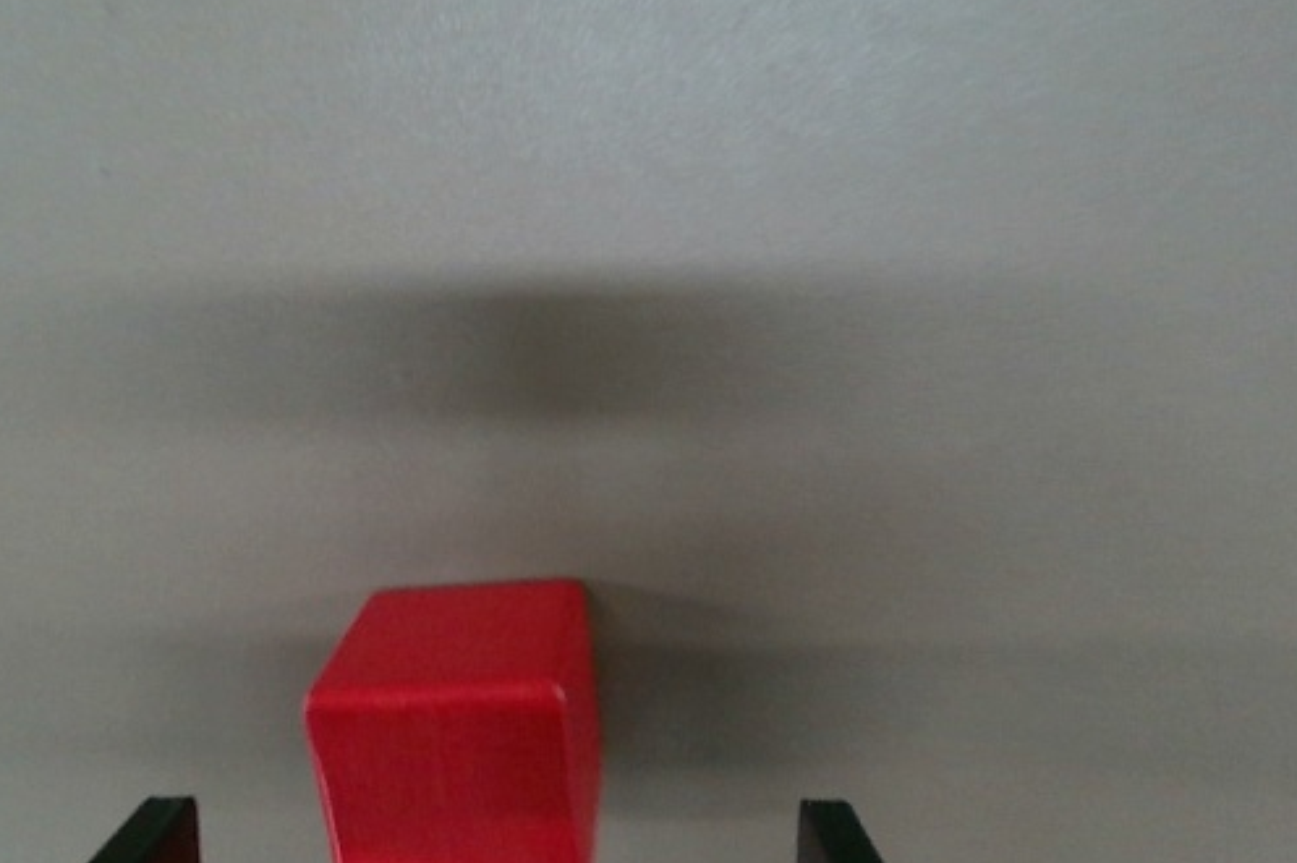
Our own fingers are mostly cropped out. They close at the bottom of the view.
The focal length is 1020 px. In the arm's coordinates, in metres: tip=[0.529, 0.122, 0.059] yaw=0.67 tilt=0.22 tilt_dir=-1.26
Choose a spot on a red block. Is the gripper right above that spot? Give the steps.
Red block: pixel (458, 749)
Where the gripper would land: (517, 750)
Offset right in the image ~ -0.011 m
Offset up in the image ~ 0.000 m
Image right, in the arm's axes = (cos(yaw), sin(yaw)) = (cos(0.67), sin(0.67)) = (0.784, 0.621)
Image up, in the arm's axes = (-sin(yaw), cos(yaw)) = (-0.621, 0.784)
Move = offset right * image right + offset up * image up = -0.011 * (0.784, 0.621) + 0.000 * (-0.621, 0.784) = (-0.009, -0.007) m
Goal = tip + move = (0.529, 0.122) + (-0.009, -0.007) = (0.520, 0.115) m
Distance to move = sqrt((-0.009)**2 + (-0.007)**2) = 0.011 m
Lined up (within 0.02 m)? 0.011 < 0.02, so yes
